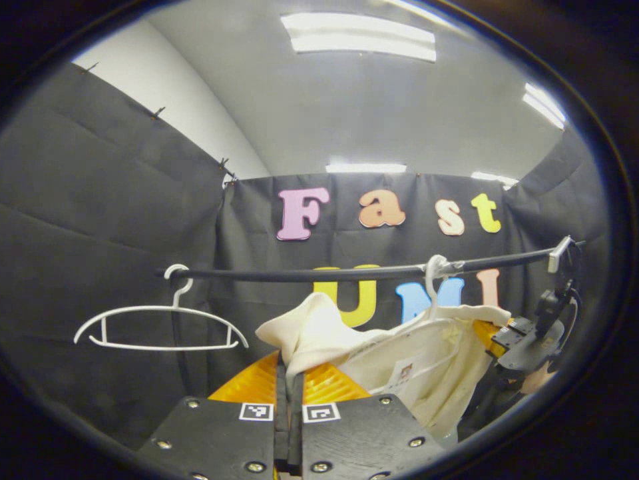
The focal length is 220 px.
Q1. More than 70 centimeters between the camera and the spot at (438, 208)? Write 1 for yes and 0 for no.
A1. 1

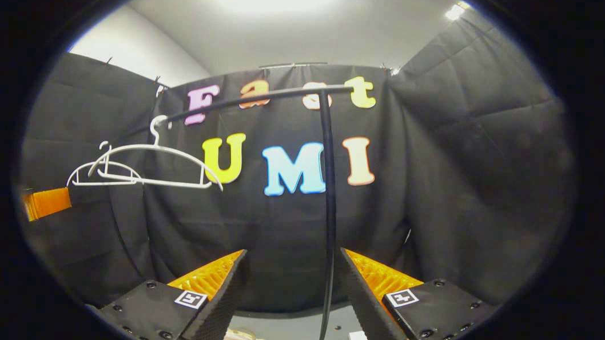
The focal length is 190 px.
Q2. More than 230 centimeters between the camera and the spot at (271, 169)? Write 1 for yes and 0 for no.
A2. 0

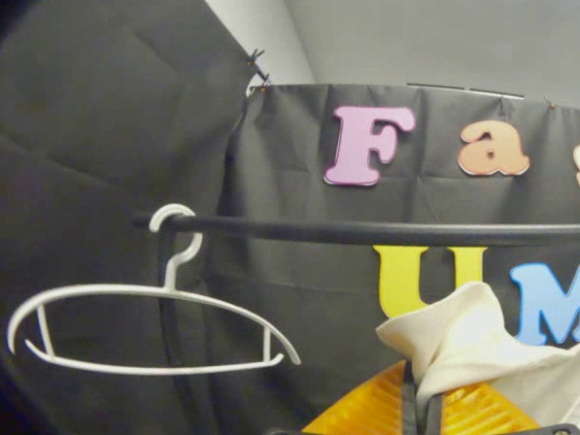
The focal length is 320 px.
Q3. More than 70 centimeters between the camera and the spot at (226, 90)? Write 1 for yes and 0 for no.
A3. 1

